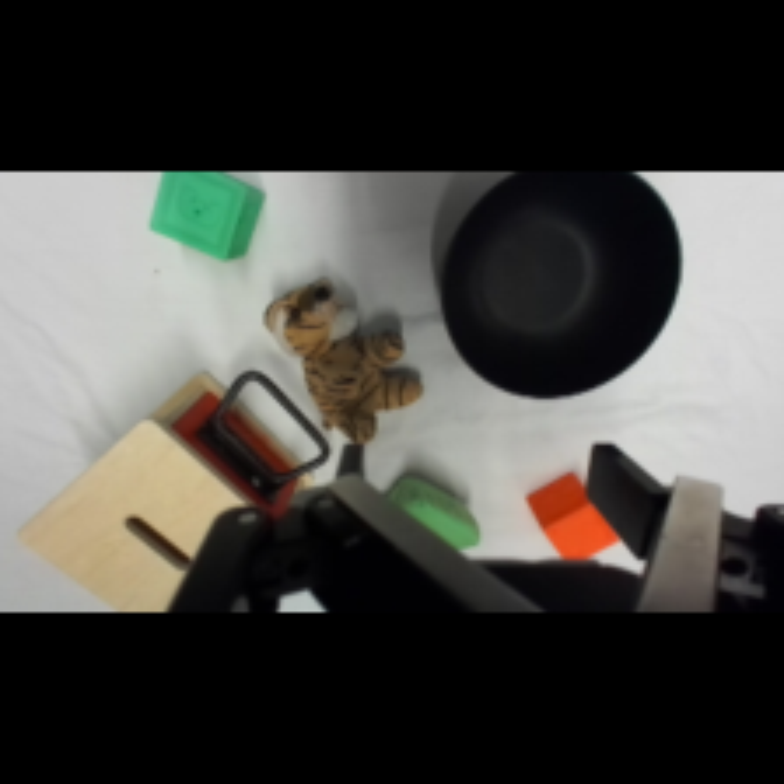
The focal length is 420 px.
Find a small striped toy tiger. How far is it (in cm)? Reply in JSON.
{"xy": [344, 362], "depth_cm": 34.1}
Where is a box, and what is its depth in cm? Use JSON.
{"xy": [127, 512], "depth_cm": 32.2}
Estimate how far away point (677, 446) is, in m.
0.439
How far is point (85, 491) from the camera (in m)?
0.313
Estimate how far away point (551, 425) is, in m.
0.428
